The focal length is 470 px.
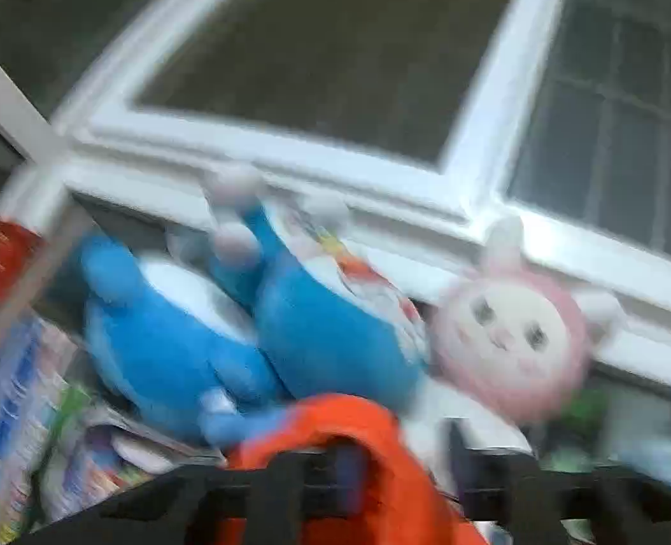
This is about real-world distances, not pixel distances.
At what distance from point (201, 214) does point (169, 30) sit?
0.465 m

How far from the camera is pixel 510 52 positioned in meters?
0.616

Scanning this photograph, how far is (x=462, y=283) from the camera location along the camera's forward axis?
443 mm

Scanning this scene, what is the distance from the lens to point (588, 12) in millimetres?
795

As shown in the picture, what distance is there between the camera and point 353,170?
56.5cm

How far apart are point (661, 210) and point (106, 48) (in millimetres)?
1032

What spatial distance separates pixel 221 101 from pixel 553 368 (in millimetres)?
716

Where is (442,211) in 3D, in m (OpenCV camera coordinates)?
(0.118, -0.069, 0.525)

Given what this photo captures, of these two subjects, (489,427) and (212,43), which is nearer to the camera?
(489,427)

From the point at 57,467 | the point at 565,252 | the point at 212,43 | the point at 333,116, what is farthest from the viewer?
the point at 212,43

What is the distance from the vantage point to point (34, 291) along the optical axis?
368mm

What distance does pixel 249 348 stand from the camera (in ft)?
1.206

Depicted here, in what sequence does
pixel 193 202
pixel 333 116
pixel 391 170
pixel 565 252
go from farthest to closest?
pixel 333 116 > pixel 193 202 > pixel 391 170 > pixel 565 252

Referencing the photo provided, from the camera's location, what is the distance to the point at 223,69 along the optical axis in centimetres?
85.4

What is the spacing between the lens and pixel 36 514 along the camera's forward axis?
30.6 centimetres

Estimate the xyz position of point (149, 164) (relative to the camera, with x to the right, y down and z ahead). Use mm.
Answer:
(-288, -168, 685)

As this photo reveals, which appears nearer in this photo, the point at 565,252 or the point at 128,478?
the point at 128,478

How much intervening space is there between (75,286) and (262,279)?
0.184m

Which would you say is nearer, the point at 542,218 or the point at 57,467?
the point at 57,467

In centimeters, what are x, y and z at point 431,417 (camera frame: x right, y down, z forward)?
(7.8, 12.0, 37.4)

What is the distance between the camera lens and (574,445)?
38.6 cm

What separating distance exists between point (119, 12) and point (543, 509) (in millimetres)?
1036

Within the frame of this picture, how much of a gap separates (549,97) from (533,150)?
0.441 feet
